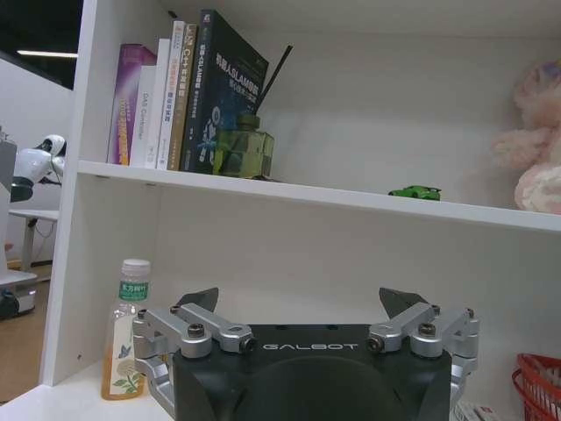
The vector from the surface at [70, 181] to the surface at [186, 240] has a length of two hundred sixty-eight millimetres.
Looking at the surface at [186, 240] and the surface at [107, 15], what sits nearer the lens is the surface at [107, 15].
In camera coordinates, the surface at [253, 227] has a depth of seven hundred three millimetres.
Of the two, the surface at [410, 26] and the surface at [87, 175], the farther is the surface at [410, 26].
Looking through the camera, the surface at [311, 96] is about six hundred eighty-four millimetres away.
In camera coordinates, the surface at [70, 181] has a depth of five hundred thirteen millimetres.
